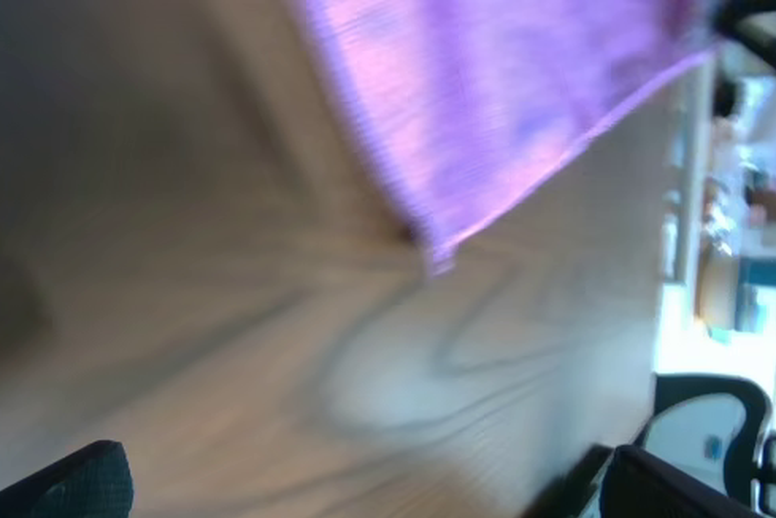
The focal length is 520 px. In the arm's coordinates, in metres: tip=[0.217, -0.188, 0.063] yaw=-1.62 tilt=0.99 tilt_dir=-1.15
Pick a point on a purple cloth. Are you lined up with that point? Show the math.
Purple cloth: at (481, 85)
Going straight down, the gripper lands at: (131, 396)
Offset right in the image ≈ 0.177 m
Offset up in the image ≈ 0.126 m
Image right, in the arm's axes = (cos(yaw), sin(yaw)) = (cos(-1.62), sin(-1.62)) = (-0.049, -0.999)
Image up, in the arm's axes = (-sin(yaw), cos(yaw)) = (0.999, -0.049)
Move = offset right * image right + offset up * image up = 0.177 * (-0.049, -0.999) + 0.126 * (0.999, -0.049) = (0.117, -0.183) m
New position = tip + move = (0.217, -0.188) + (0.117, -0.183) = (0.334, -0.371) m
Length of the move = sqrt(0.117^2 + (-0.183)^2) = 0.217 m
Lined up (within 0.02 m)? 0.217 >= 0.02, so no
